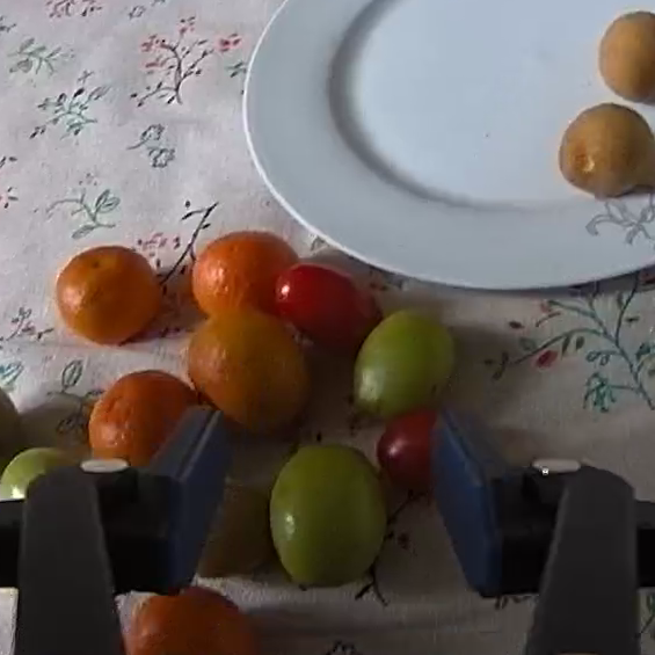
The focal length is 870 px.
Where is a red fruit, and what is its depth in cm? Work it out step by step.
Location: (319, 301)
Edge pixels: (303, 333), (348, 276)
Apparent size = √((348 − 303)² + (333 − 276)²) = 73 px
True size ≈ 2.0 cm
Distance = focal length × true size ÷ apparent size = 870 × 2.0 ÷ 73 = 23.8 cm
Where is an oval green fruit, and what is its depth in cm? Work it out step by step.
Location: (325, 500)
Edge pixels: (270, 515), (386, 515)
Apparent size = 386 − 270 = 116 px
True size ≈ 2.7 cm
Distance = focal length × true size ÷ apparent size = 870 × 2.7 ÷ 116 = 20.2 cm
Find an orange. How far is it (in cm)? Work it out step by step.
Location: (248, 364)
Edge pixels: (205, 321), (299, 415)
Apparent size = √((299 − 205)² + (415 − 321)²) = 133 px
True size ≈ 3.5 cm
Distance = focal length × true size ÷ apparent size = 870 × 3.5 ÷ 133 = 22.9 cm
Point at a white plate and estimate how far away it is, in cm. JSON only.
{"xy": [415, 86], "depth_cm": 30.3}
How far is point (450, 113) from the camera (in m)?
0.29
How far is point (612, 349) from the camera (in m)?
0.22
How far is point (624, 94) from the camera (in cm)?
26.3
